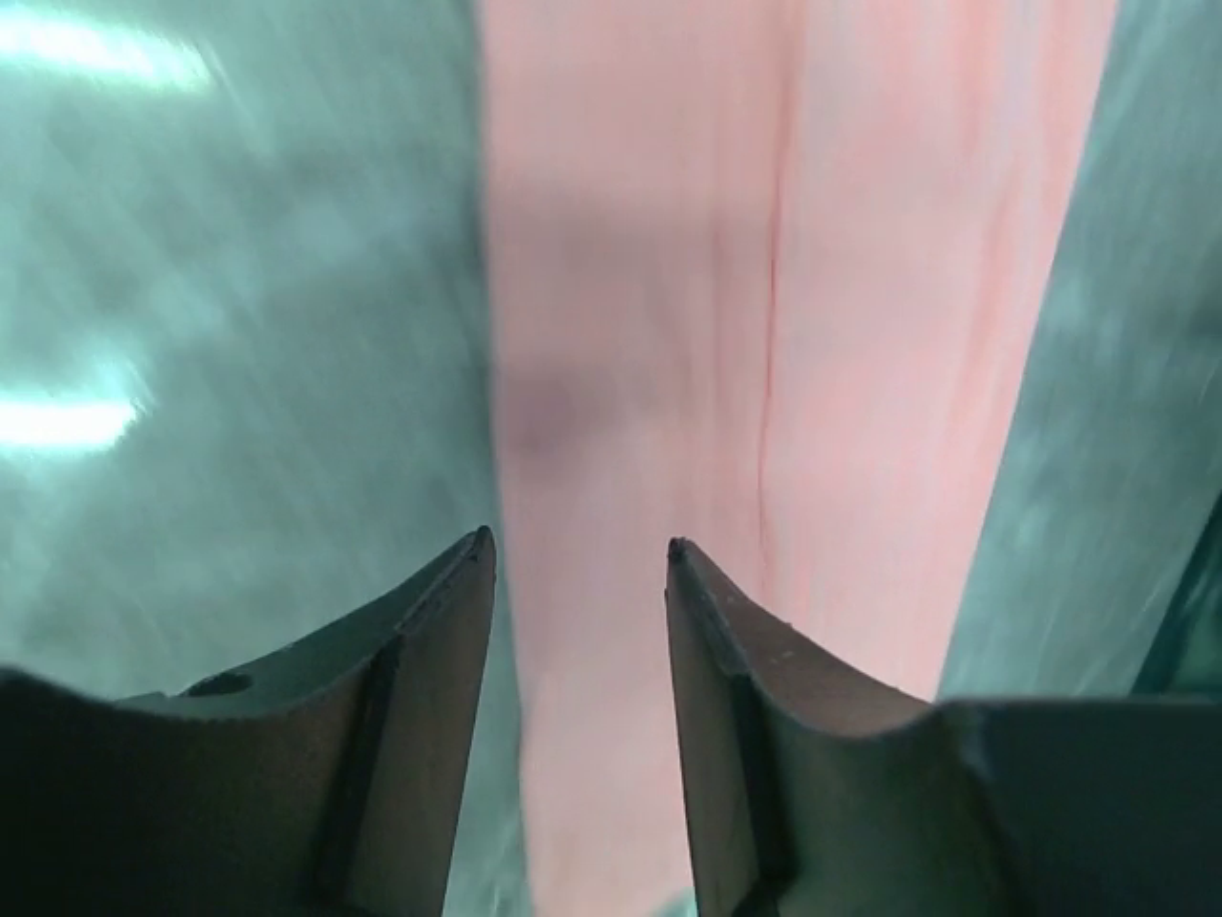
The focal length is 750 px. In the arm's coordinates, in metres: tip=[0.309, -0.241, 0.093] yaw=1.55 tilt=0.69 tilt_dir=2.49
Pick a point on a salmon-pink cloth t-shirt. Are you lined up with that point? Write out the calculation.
Salmon-pink cloth t-shirt: at (774, 214)
Spot straight below the gripper: (470, 439)
Offset right in the picture ≈ 0.098 m
Offset up in the picture ≈ 0.062 m
Picture right, in the arm's axes = (cos(yaw), sin(yaw)) = (cos(1.55), sin(1.55)) = (0.021, 1.000)
Picture up, in the arm's axes = (-sin(yaw), cos(yaw)) = (-1.000, 0.021)
Move = offset right × picture right + offset up × picture up = 0.098 × (0.021, 1.000) + 0.062 × (-1.000, 0.021) = (-0.060, 0.099) m
Goal = tip + move = (0.309, -0.241) + (-0.060, 0.099) = (0.249, -0.142) m
Distance to move = √((-0.060)² + 0.099²) = 0.116 m
Lined up (within 0.02 m)? 0.116 ≥ 0.02, so no
